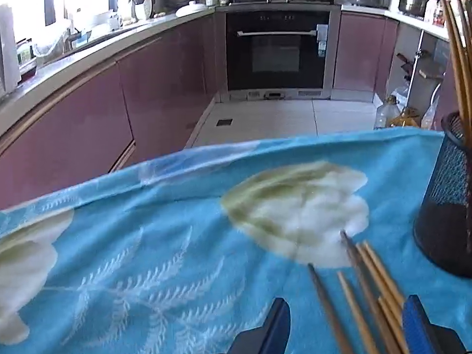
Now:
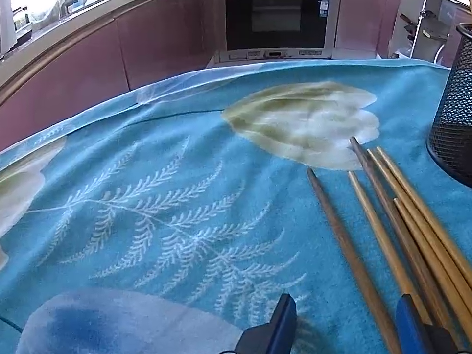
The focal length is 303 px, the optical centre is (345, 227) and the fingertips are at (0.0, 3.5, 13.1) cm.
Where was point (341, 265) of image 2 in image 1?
out of view
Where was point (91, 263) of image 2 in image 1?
[112, 350]
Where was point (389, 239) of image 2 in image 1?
[372, 337]
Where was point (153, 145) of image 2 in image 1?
[159, 234]
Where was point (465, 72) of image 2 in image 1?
[451, 168]
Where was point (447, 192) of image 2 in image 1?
[429, 282]
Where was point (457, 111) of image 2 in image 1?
[443, 199]
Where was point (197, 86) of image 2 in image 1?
[196, 168]
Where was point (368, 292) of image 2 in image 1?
out of view
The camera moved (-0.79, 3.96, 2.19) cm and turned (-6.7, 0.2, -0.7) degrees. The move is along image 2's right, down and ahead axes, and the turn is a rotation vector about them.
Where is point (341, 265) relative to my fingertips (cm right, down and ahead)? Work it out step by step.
Same point in image 1: out of view, so can't triangulate
Depth by eye ~ 14.8 cm
Right of the camera = (x - centre x) * depth / focal length = (341 - 345) * 14.8 / 303 = -0.2 cm
Down from the camera = (y - centre y) * depth / focal length = (265 - 227) * 14.8 / 303 = 1.9 cm
Offset = (right, down, depth) - fingertips = (-0.2, 1.9, 14.8) - (0.0, 3.5, 13.1) = (-0.2, -1.6, 1.7) cm
Would the fingertips close on that exact spot? no
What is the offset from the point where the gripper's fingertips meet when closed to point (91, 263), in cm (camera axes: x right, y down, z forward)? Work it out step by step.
Same point in image 1: (112, 350)
Lens distortion: too large to triangulate
Depth by eye ~ 12.2 cm
Right of the camera ~ -14.1 cm
Down from the camera ~ 2.0 cm
Offset = (right, down, depth) - fingertips = (-14.1, 2.0, 12.2) - (0.0, 3.5, 13.1) = (-14.1, -1.5, -0.9) cm
Would the fingertips close on that exact spot? no
